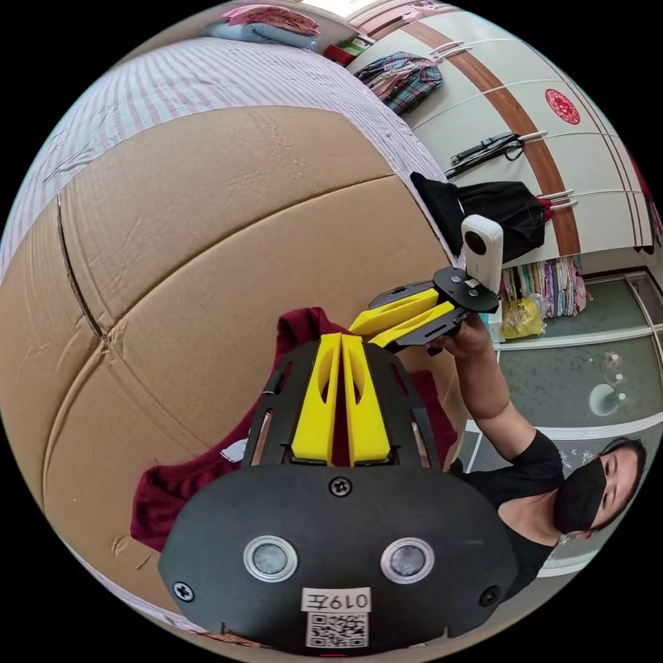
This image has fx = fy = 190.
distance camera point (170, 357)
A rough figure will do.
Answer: roughly 6 in
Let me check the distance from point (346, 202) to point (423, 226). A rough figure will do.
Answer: roughly 12 in
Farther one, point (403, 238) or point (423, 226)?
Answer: point (423, 226)
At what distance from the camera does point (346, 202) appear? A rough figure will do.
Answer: roughly 13 in
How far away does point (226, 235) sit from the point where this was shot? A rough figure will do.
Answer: roughly 8 in
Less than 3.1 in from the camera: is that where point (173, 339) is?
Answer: no
